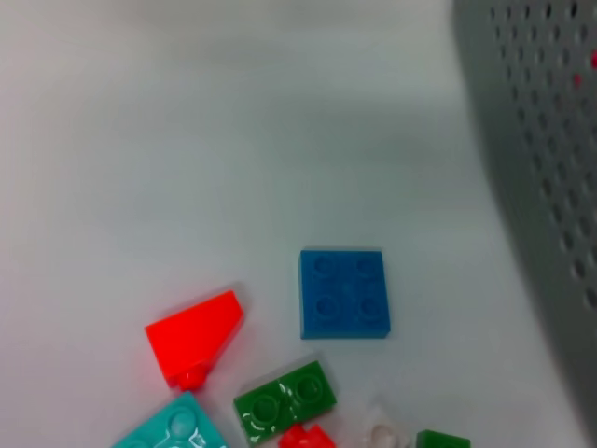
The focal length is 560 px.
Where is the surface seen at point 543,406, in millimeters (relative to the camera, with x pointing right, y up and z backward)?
(83, -63, -199)

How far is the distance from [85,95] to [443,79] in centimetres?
15.6

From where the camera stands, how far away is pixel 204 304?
0.615ft

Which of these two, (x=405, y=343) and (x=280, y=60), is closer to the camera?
(x=405, y=343)

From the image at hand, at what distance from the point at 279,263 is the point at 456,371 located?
0.243 ft

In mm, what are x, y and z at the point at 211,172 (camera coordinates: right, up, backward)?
(-37, 22, -224)

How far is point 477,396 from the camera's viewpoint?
0.20 meters

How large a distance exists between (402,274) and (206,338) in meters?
0.08

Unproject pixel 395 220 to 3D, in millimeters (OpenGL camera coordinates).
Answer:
(36, 3, -225)

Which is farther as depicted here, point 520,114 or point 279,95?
point 279,95

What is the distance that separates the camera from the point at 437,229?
225mm

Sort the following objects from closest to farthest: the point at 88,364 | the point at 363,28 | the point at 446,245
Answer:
the point at 88,364 < the point at 446,245 < the point at 363,28

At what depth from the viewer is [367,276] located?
0.20 m

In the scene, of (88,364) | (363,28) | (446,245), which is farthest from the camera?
(363,28)

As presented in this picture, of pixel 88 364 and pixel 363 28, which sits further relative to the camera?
pixel 363 28

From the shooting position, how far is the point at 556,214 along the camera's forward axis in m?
0.19

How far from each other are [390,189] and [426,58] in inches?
2.93

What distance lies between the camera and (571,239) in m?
0.18

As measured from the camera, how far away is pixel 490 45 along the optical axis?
223mm

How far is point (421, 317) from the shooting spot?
208 mm

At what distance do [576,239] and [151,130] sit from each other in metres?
0.16

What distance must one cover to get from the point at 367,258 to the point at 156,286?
7.7 cm

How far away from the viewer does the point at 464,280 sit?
21.7cm
